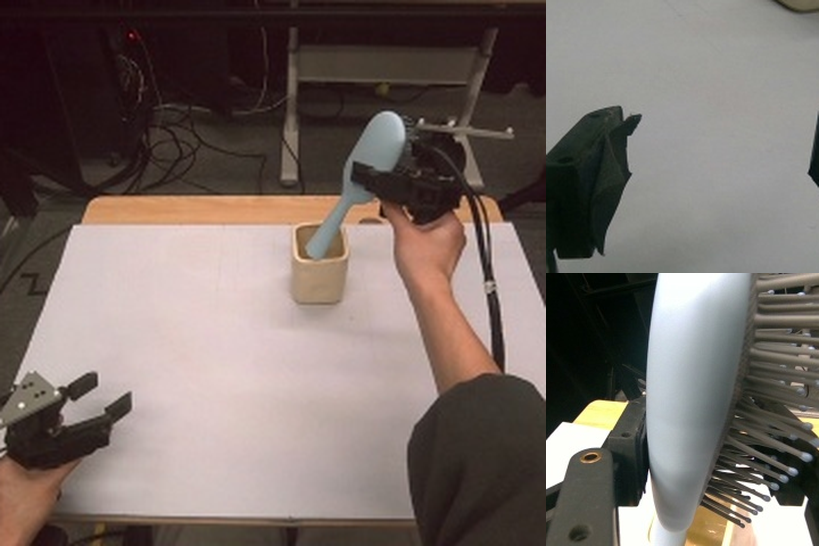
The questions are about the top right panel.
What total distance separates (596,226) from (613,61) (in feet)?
0.615

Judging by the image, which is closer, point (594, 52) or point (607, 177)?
point (607, 177)

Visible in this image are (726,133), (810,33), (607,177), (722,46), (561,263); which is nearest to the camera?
(607,177)

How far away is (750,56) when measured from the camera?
278 mm

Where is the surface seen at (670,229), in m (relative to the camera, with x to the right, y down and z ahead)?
(-0.006, 0.046, 0.156)

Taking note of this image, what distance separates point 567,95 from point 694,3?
188mm

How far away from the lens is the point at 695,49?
0.277 meters

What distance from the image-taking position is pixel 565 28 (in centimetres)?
27.7

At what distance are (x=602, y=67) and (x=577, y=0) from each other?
11.1 cm

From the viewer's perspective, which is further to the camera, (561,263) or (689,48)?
(689,48)

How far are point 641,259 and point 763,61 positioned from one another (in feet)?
0.652

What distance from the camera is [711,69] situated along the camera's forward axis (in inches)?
10.11

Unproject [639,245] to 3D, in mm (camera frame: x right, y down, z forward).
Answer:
(-20, 51, 149)

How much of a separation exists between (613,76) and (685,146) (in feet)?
0.273

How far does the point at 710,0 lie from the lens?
351 millimetres

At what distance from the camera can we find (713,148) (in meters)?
0.197

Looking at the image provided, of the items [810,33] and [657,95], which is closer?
[657,95]

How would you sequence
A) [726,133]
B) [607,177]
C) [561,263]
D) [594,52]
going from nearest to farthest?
[607,177]
[561,263]
[726,133]
[594,52]

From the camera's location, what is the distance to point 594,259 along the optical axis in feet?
0.469

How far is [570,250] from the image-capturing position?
0.082 metres

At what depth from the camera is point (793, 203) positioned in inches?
6.84

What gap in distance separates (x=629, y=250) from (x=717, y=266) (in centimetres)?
4.2

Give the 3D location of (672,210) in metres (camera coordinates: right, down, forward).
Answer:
(-0.005, 0.038, 0.164)
